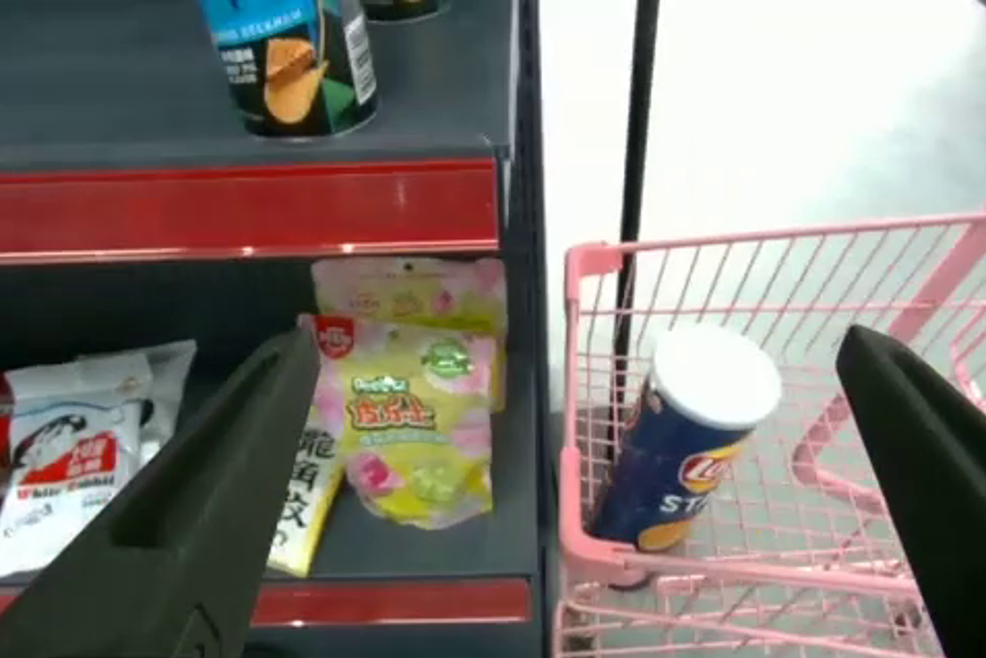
### Please tell me the depth of the snack bag at (404, 392) as seen from the camera. (Unit: metres) Number only.
0.559

### I'm curious how wide the snack bag at (404, 392) is. (Unit: metres) Number only.
0.149

